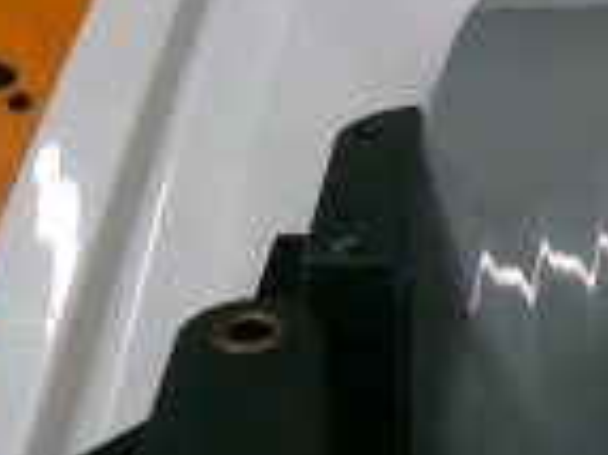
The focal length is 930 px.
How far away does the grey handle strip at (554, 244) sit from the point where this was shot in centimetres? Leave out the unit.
8.1

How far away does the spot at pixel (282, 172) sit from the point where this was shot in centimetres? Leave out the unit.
13.5

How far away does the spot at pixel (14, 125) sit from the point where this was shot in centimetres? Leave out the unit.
26.0

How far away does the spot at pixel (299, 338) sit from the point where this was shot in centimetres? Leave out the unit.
6.9

